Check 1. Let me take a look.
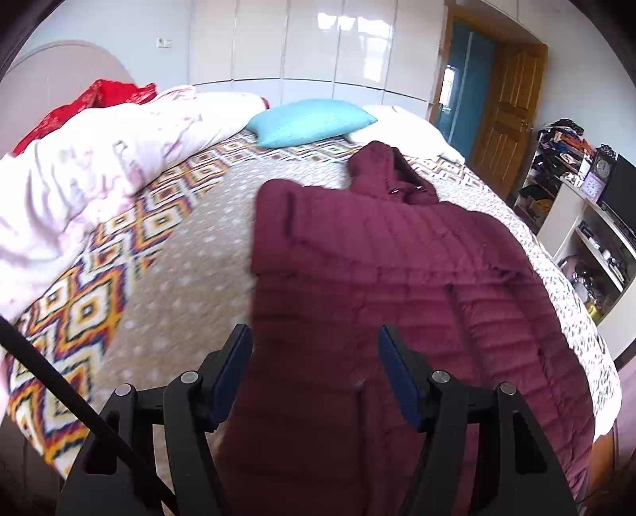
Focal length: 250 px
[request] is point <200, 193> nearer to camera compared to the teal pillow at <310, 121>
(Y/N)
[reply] Y
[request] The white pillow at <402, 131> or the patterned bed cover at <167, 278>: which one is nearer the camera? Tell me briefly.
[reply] Should be the patterned bed cover.
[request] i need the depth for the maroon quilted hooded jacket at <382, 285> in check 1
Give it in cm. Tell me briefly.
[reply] The camera is 29.1 centimeters from the maroon quilted hooded jacket at <382, 285> in check 1.
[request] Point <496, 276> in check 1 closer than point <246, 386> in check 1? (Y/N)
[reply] N
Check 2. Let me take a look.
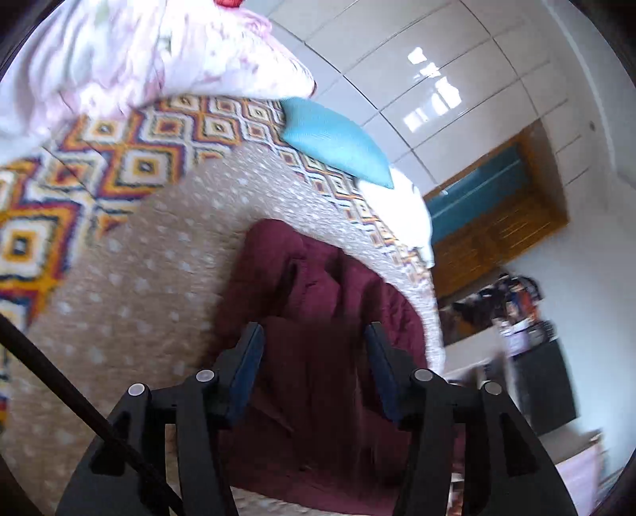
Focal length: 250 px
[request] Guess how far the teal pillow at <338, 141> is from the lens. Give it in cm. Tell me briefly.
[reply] Somewhere near 67.4 centimeters.
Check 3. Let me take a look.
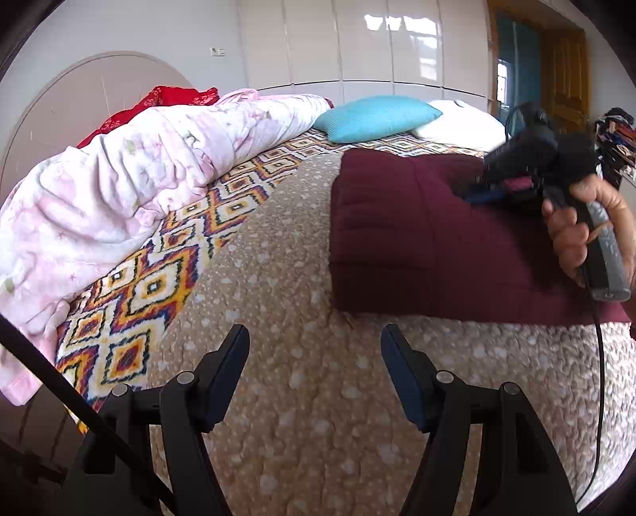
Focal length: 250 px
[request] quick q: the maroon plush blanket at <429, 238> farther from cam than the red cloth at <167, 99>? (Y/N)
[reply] N
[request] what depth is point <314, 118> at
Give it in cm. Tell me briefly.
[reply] Maybe 89.7 centimeters.
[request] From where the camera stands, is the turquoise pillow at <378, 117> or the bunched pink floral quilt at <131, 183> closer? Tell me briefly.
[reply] The bunched pink floral quilt is in front.
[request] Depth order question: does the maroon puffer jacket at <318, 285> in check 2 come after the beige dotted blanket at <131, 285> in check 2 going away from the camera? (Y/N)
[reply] Y
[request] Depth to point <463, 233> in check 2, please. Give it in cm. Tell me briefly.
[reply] 284.4 centimeters or so.
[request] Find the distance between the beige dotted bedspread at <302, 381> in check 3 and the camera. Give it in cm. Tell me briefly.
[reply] Looks like 18.7 centimeters.
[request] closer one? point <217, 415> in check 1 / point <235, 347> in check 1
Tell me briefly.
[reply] Point <217, 415> in check 1, it seems.
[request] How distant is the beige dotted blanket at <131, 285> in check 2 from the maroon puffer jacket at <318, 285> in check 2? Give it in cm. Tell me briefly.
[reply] Approximately 21.8 centimeters.
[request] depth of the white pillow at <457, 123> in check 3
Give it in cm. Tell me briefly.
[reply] Maybe 64.9 centimeters.
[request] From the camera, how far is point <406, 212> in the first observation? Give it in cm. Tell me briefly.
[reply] Around 36.4 centimeters.
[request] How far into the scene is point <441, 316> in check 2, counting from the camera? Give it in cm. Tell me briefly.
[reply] 234.1 centimeters.
